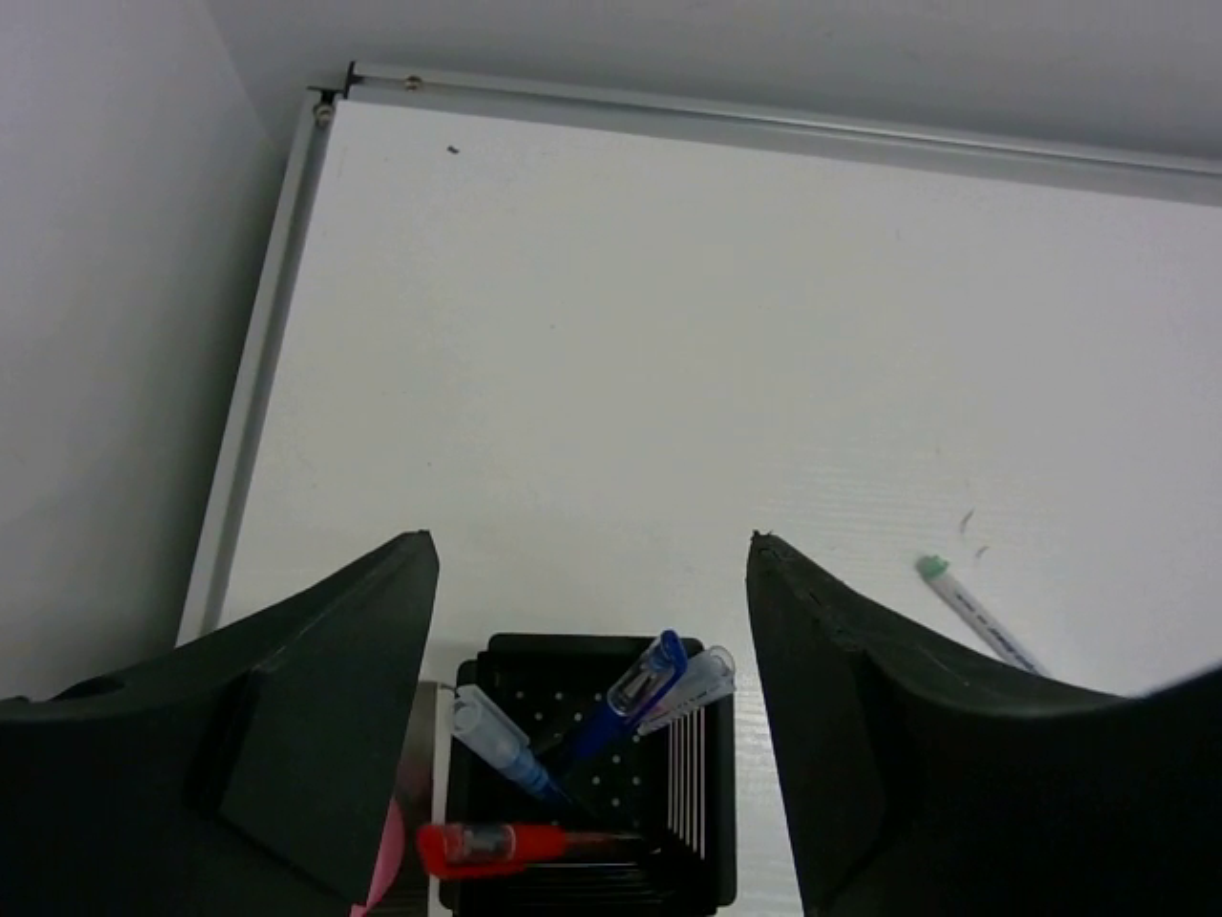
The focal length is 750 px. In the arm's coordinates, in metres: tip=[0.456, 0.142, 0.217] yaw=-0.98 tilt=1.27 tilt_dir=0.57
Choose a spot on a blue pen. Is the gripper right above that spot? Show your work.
Blue pen: pixel (631, 698)
Spot straight below the gripper: (575, 634)
Error right in the picture ≈ 0.017 m
Error up in the picture ≈ -0.019 m
Picture right, in the arm's axes = (cos(yaw), sin(yaw)) = (cos(-0.98), sin(-0.98)) = (0.557, -0.830)
Picture up, in the arm's axes = (-sin(yaw), cos(yaw)) = (0.830, 0.557)
Move = error right * picture right + error up * picture up = 0.017 * (0.557, -0.830) + (-0.019) * (0.830, 0.557) = (-0.006, -0.025) m
New position = tip + move = (0.456, 0.142) + (-0.006, -0.025) = (0.450, 0.117) m
Distance to move = sqrt((-0.006)^2 + (-0.025)^2) = 0.026 m
Lined up (within 0.02 m)? 0.026 >= 0.02, so no
